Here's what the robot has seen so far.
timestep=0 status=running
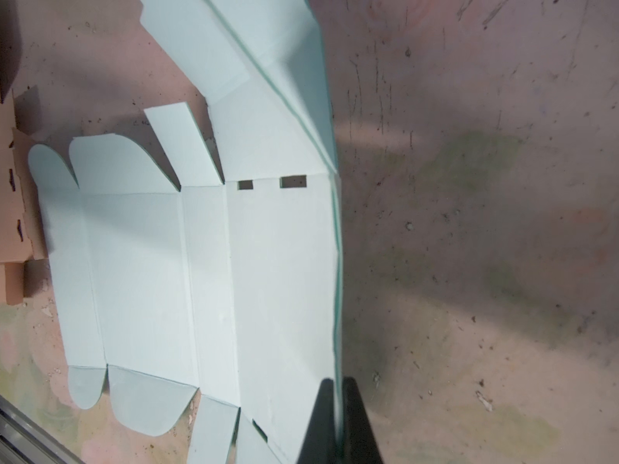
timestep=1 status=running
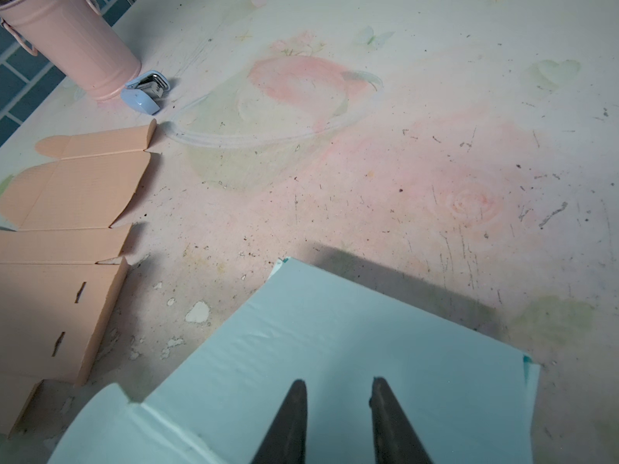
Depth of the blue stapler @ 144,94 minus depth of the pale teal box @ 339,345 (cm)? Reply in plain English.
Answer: The range offset of the blue stapler @ 144,94 beyond the pale teal box @ 339,345 is 24.1 centimeters.
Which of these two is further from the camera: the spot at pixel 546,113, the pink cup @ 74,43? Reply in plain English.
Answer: Of the spot at pixel 546,113 and the pink cup @ 74,43, the more distant from the viewpoint is the pink cup @ 74,43.
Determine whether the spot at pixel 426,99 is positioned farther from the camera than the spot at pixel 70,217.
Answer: No
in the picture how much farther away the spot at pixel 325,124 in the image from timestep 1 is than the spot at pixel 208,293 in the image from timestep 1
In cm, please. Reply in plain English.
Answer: Relative to the camera, the spot at pixel 325,124 in the image from timestep 1 is deeper than the spot at pixel 208,293 in the image from timestep 1 by 4.6 centimeters.
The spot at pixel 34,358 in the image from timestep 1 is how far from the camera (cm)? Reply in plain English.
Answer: Looking through the camera, the spot at pixel 34,358 in the image from timestep 1 is about 26.4 centimeters away.
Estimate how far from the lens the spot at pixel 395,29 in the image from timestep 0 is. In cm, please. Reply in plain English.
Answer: The spot at pixel 395,29 in the image from timestep 0 appears at a camera distance of 14.4 centimeters.
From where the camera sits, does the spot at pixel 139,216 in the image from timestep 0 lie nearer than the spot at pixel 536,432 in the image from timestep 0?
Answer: No
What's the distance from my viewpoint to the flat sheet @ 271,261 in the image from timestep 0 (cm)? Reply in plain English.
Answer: Looking through the camera, the flat sheet @ 271,261 in the image from timestep 0 is about 13.0 centimeters away.
